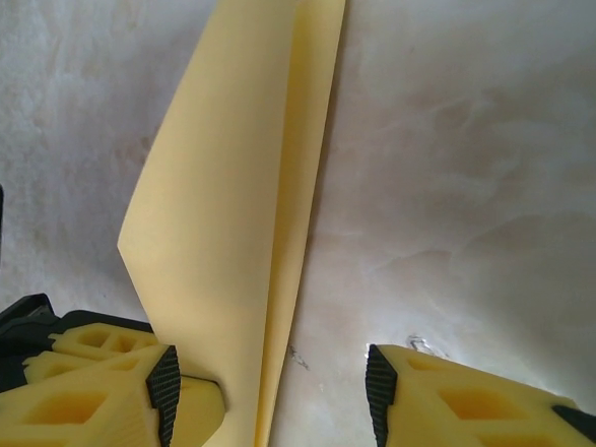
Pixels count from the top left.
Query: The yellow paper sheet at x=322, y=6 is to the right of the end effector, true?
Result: yes
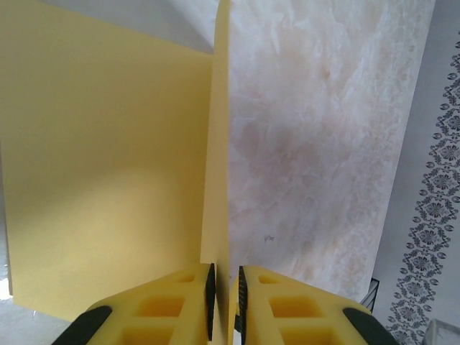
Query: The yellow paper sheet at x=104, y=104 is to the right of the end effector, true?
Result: no
